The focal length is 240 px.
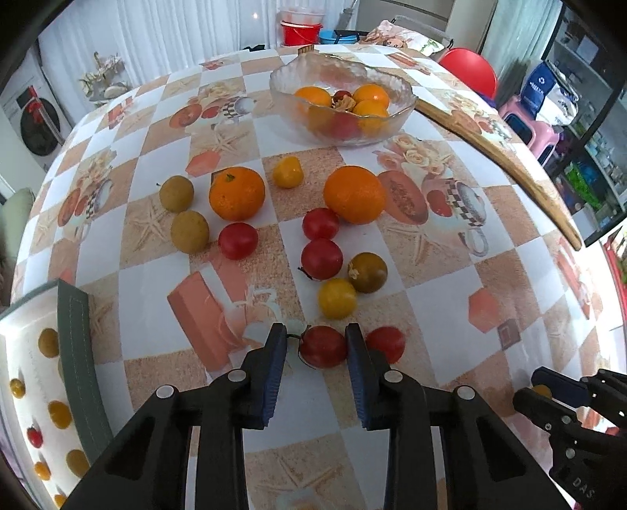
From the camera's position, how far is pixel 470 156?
199 millimetres

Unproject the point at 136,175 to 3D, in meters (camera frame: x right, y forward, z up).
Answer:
(-0.170, 0.170, 0.087)

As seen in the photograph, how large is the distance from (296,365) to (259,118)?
218mm

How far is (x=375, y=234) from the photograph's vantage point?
0.508 ft

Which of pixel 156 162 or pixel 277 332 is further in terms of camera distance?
pixel 156 162

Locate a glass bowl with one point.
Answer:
(341, 100)

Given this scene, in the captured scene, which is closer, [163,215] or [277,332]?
[277,332]

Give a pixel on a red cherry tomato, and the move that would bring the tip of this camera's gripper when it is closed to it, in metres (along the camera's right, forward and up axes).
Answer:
(323, 345), offset (0.004, -0.022, -0.002)

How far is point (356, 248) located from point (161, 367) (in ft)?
0.47

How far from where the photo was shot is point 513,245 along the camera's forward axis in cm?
16.1

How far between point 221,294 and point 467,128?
299mm

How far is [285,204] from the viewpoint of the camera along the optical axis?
0.528 ft

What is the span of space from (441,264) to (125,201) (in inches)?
10.25

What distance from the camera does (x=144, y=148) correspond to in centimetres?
18.6

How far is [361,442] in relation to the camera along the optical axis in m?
0.11

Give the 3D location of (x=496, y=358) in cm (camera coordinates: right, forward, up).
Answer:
(12.6, 12.5, -6.3)

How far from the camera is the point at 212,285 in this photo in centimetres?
13.7

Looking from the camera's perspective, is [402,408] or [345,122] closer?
[402,408]

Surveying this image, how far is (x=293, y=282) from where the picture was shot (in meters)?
0.14
